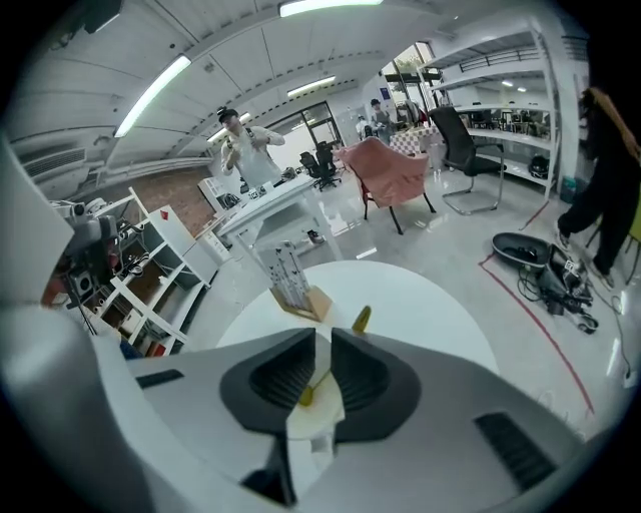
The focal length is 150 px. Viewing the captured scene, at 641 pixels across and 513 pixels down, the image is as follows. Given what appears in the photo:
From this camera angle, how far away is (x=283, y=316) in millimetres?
290

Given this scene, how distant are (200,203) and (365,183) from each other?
14.070 feet

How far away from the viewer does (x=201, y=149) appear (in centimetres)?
312.0

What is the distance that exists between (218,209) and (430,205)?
4.92 m

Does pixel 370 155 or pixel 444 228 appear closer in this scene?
pixel 370 155

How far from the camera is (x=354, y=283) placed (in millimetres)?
281

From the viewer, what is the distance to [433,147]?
1955 mm

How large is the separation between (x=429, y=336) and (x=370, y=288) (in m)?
0.12

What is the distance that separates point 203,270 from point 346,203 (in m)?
2.69

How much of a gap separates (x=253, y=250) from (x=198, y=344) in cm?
143.5

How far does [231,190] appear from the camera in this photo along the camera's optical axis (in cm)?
430.7

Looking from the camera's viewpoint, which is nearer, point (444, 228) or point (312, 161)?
point (444, 228)

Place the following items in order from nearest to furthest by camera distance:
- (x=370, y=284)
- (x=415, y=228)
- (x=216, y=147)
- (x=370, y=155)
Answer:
(x=370, y=284) < (x=370, y=155) < (x=415, y=228) < (x=216, y=147)

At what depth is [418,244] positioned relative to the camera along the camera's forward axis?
3.675 feet

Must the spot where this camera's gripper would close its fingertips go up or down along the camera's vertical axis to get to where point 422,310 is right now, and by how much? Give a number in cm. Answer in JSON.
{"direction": "down", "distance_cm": 2.6}

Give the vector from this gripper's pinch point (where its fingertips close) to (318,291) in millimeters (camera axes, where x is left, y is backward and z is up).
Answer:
(-4, -128, -4)

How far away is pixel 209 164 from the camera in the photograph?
3.75 meters

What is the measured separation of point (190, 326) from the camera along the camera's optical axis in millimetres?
1575

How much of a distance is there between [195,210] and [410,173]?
174.84 inches

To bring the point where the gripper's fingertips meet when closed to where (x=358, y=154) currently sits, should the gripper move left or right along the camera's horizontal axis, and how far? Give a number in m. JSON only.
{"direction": "right", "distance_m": 0.279}

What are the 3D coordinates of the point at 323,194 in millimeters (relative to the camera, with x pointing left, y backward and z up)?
(-47, -3446, 1428)

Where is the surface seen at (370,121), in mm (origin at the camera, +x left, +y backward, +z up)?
(-1280, -3088, 3481)

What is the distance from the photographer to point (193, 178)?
3.27m

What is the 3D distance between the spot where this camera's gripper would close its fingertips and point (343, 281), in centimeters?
19.6

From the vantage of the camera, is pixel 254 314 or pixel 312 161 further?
pixel 312 161

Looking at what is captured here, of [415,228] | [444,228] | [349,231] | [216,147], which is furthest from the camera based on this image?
[216,147]

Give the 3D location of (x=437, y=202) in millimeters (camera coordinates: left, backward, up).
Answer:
(-1297, -1397, 582)
